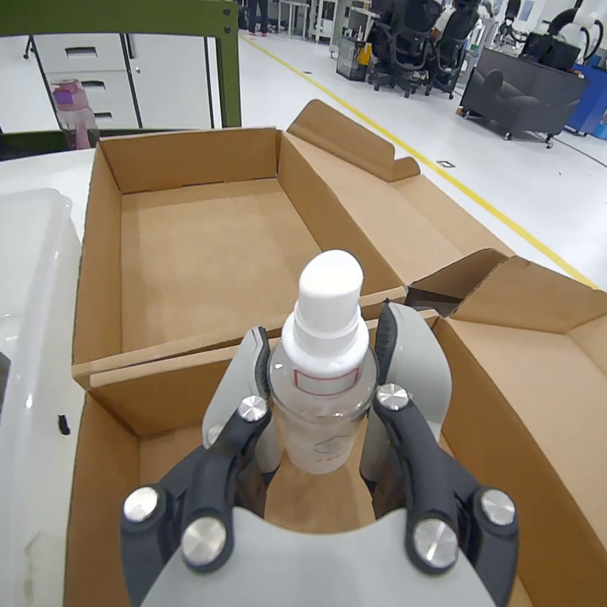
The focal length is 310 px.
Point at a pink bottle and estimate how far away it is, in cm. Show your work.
Position in the image: (75, 117)
Endpoints: (57, 118), (91, 109)
Size in pixels = √((91 − 57)² + (118 − 109)²) = 35 px
Actual size ≈ 7.6 cm
Depth = focal length × actual size ÷ size in pixels = 310 × 7.6 ÷ 35 = 67.3 cm
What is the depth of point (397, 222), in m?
0.346
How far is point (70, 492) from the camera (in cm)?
13.5
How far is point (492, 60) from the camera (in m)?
2.898
